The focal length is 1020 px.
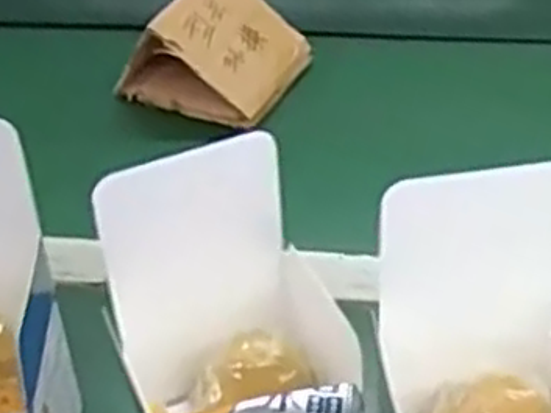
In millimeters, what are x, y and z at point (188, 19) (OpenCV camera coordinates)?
(-62, -133, 726)

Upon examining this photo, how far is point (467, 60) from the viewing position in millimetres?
803

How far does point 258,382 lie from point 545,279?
5.09 inches

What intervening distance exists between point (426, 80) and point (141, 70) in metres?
0.227

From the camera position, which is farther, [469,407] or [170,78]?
[170,78]

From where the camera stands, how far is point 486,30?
32.85 inches

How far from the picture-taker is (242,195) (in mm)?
432

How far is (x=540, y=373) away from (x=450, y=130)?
0.394 metres

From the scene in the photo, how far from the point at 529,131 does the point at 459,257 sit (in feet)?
1.464

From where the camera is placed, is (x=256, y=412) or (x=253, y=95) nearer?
(x=256, y=412)

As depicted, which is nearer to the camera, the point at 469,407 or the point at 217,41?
the point at 469,407

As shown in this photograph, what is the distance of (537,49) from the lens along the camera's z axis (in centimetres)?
79.7

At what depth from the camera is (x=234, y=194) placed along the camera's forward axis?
430mm

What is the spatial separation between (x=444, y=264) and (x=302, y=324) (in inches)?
3.92

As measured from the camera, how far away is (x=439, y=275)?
40.7cm

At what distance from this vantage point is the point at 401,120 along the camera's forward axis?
82.0 cm

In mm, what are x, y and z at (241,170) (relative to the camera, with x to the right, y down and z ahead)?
(-14, -15, 423)

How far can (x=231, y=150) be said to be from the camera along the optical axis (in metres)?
0.415

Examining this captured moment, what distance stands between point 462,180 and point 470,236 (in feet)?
0.085

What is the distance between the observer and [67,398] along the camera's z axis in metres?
0.511

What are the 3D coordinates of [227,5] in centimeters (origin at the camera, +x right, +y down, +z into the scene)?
(-3.6, -14.8, 75.4)
